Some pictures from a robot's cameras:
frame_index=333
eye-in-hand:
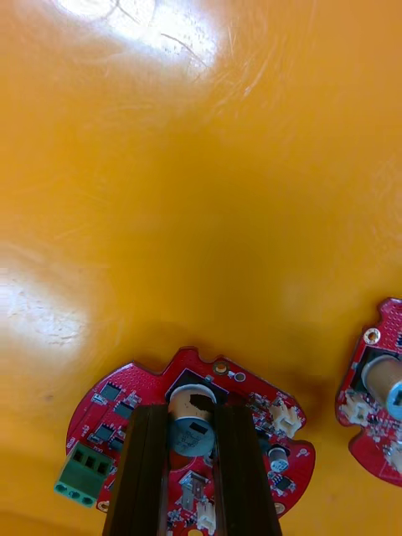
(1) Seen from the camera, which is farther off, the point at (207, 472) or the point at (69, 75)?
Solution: point at (207, 472)
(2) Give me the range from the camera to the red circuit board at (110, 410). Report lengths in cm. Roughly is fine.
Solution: 12
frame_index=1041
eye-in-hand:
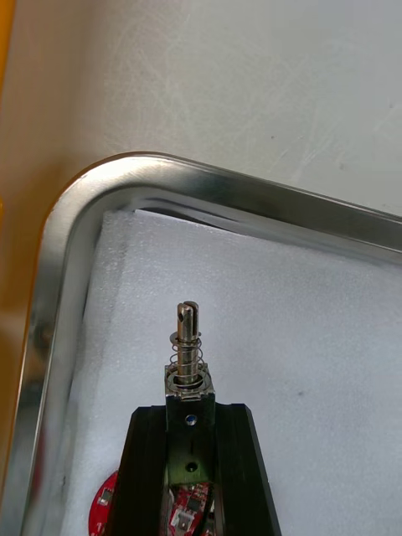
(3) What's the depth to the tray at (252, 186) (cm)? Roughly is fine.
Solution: 11
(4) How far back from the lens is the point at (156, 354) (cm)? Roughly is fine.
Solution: 15
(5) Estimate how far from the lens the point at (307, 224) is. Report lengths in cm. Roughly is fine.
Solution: 11
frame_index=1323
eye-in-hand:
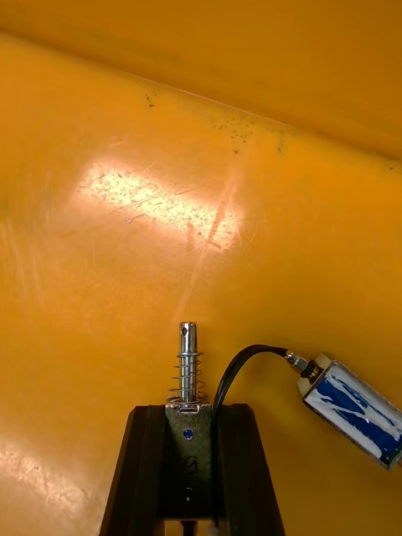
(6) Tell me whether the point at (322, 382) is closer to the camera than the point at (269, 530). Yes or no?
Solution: no
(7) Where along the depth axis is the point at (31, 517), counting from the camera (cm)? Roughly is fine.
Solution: 12
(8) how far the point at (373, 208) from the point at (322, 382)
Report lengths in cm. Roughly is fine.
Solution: 6
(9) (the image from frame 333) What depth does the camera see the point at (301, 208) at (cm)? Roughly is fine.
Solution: 11
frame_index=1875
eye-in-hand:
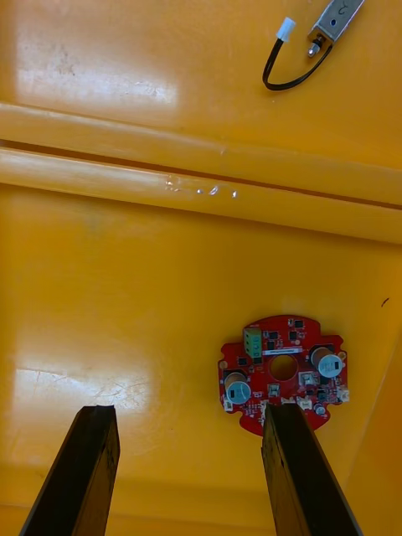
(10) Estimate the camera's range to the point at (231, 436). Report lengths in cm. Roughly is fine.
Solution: 25
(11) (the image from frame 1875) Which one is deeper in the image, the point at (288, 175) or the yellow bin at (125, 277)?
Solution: yellow bin at (125, 277)
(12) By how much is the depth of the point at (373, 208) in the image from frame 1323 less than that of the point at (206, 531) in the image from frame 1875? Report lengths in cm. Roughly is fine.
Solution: 17
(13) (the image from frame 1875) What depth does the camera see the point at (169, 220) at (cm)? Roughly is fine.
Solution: 21
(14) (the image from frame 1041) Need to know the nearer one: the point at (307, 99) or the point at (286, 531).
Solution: point at (307, 99)
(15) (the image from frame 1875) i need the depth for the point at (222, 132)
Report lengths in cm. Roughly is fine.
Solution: 20
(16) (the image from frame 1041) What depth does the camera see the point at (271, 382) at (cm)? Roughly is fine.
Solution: 16
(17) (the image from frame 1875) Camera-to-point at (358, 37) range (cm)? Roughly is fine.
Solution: 18
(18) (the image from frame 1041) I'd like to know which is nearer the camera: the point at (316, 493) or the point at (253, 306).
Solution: point at (253, 306)
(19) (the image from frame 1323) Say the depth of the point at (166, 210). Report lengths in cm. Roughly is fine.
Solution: 12
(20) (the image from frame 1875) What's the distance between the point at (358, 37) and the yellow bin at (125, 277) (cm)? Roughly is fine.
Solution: 20
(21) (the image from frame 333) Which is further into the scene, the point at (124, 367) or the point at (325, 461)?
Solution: point at (325, 461)
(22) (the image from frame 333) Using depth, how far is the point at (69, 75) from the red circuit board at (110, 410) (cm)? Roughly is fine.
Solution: 11
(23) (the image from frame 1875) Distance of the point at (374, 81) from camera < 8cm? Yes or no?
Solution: no
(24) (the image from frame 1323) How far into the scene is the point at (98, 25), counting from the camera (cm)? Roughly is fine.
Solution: 11
